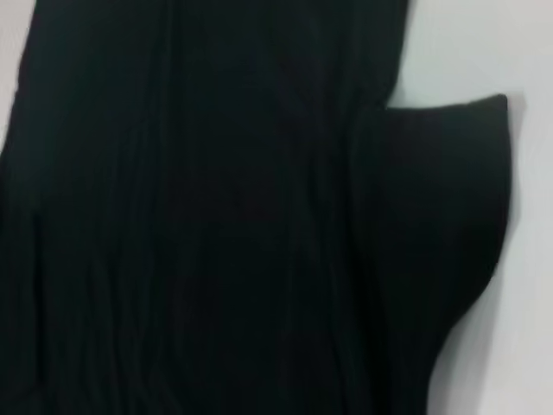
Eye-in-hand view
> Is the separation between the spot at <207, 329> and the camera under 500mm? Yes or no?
Yes.
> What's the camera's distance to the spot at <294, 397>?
29.1cm.
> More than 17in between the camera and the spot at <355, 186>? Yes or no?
No.
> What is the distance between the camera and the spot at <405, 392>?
25.7cm.
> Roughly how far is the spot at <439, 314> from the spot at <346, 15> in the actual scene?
19.9cm.
